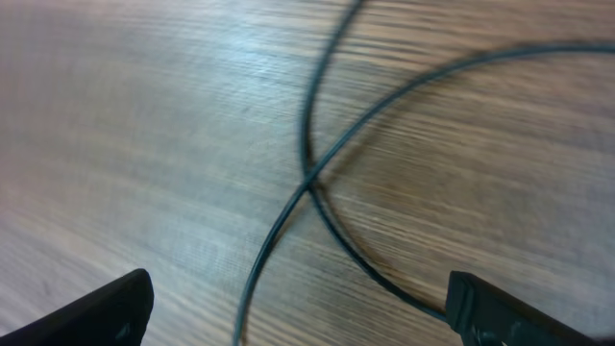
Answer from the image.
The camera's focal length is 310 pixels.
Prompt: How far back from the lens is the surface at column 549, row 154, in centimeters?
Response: Around 10.7 centimeters

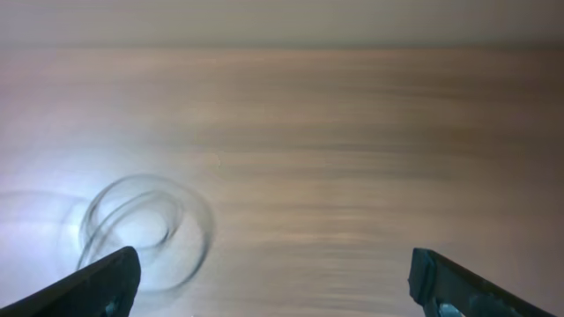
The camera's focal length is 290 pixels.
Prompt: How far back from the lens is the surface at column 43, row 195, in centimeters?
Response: Around 45.2 centimeters

